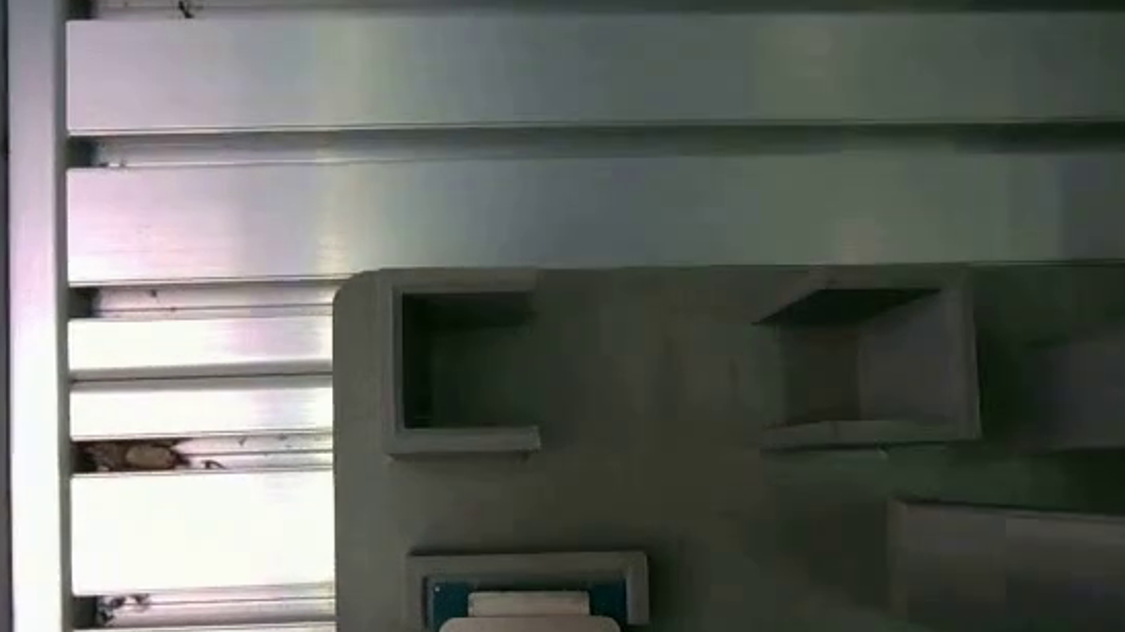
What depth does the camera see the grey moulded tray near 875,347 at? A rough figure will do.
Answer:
approximately 20 centimeters
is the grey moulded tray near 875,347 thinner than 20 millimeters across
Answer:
no
